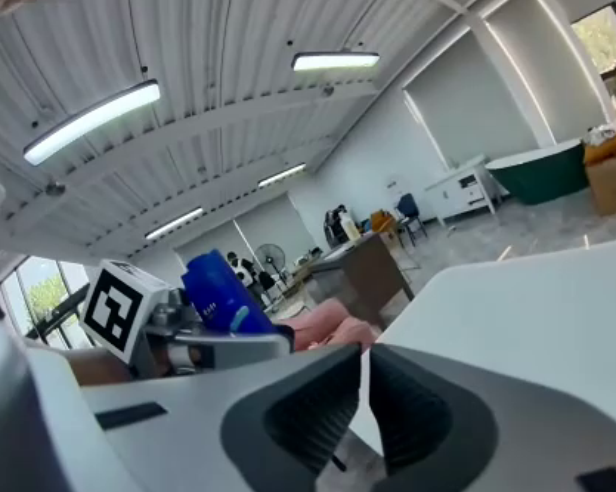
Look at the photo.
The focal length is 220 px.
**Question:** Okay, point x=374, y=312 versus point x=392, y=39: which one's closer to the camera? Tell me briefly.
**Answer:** The nearer one is point x=374, y=312.

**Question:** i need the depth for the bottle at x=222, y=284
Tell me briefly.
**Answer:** Its depth is about 0.23m.

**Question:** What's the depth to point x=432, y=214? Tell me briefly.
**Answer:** Roughly 3.90m.

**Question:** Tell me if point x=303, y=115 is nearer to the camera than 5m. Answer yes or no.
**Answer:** yes

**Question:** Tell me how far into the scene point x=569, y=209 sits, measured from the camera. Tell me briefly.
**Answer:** I'd say 1.19m.

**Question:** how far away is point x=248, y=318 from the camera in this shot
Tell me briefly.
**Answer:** I'd estimate 0.22m.

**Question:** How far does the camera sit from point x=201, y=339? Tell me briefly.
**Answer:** Approximately 0.19m.

